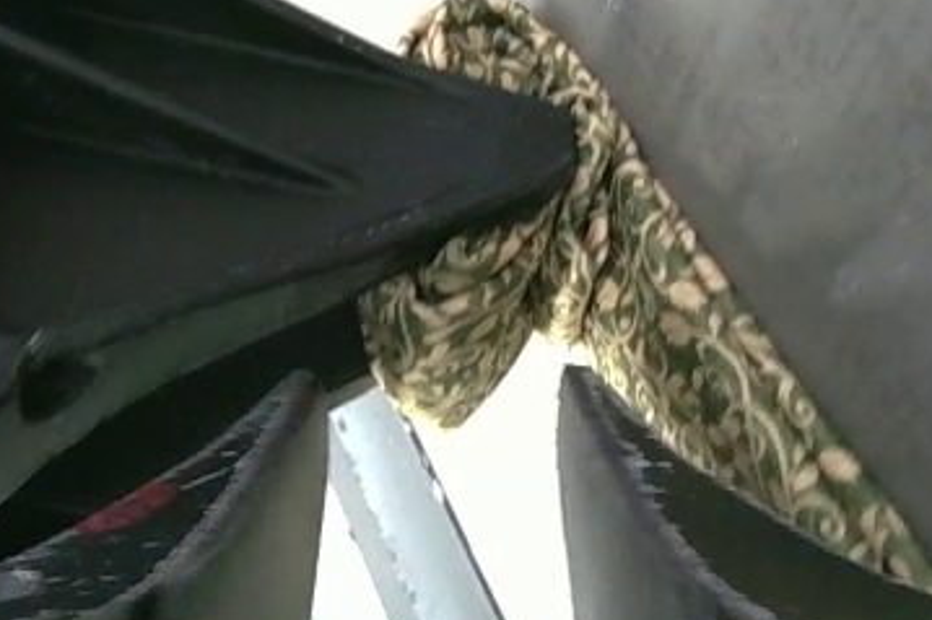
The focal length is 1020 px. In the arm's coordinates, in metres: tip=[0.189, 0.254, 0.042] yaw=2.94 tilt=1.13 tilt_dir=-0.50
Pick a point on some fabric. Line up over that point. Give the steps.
Fabric: at (603, 273)
Where the gripper would land: (500, 368)
Error right in the image: about 0.001 m
Error up in the image: about 0.014 m
Image right, in the arm's axes = (cos(yaw), sin(yaw)) = (cos(2.94), sin(2.94)) = (-0.980, 0.200)
Image up, in the arm's axes = (-sin(yaw), cos(yaw)) = (-0.200, -0.980)
Move = error right * image right + error up * image up = 0.001 * (-0.980, 0.200) + 0.014 * (-0.200, -0.980) = (-0.004, -0.014) m
Target = tip + move = (0.189, 0.254) + (-0.004, -0.014) = (0.185, 0.240) m
Length of the move = sqrt((-0.004)^2 + (-0.014)^2) = 0.015 m
Lined up already (within 0.02 m)? 0.015 < 0.02, so yes
